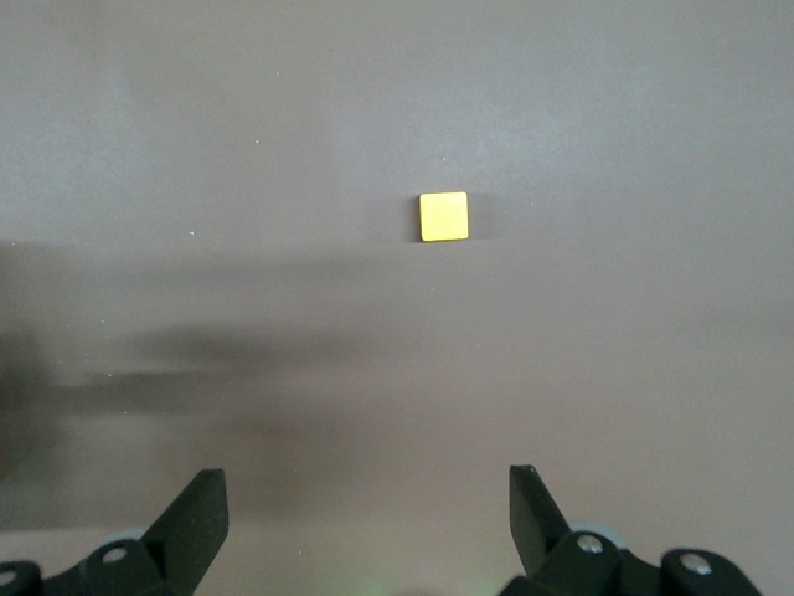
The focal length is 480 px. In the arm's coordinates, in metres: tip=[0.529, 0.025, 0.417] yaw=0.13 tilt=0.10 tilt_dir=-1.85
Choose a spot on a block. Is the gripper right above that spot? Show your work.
Block: at (442, 210)
Going straight down, the gripper lands at: (401, 278)
Error right in the image ~ 0.047 m
Error up in the image ~ 0.081 m
Image right, in the arm's axes = (cos(yaw), sin(yaw)) = (cos(0.13), sin(0.13)) = (0.992, 0.130)
Image up, in the arm's axes = (-sin(yaw), cos(yaw)) = (-0.130, 0.992)
Move = error right * image right + error up * image up = 0.047 * (0.992, 0.130) + 0.081 * (-0.130, 0.992) = (0.036, 0.086) m
Target = tip + move = (0.529, 0.025) + (0.036, 0.086) = (0.565, 0.111) m
Length of the move = sqrt(0.036**2 + 0.086**2) = 0.093 m
Lined up (within 0.02 m)? 0.093 >= 0.02, so no
